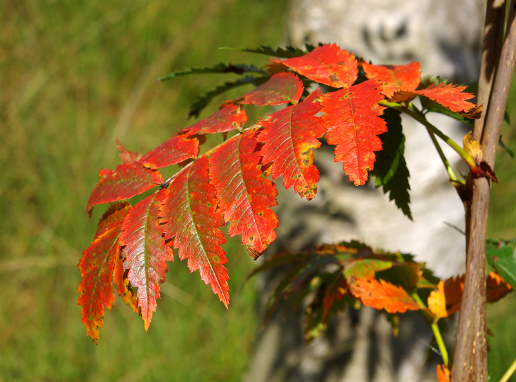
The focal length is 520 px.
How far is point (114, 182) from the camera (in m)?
0.189
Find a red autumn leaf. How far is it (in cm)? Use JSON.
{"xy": [197, 226], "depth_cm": 16.6}
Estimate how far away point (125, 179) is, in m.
0.188
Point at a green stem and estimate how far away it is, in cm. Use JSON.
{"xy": [433, 131], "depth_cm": 17.9}
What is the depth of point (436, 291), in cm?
21.5
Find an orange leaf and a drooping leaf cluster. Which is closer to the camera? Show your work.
Orange leaf: pixel (383, 296), depth ≈ 21.5 cm
Drooping leaf cluster: pixel (249, 173), depth ≈ 16.6 cm
Depths: 16.6 < 21.5
Closer: drooping leaf cluster
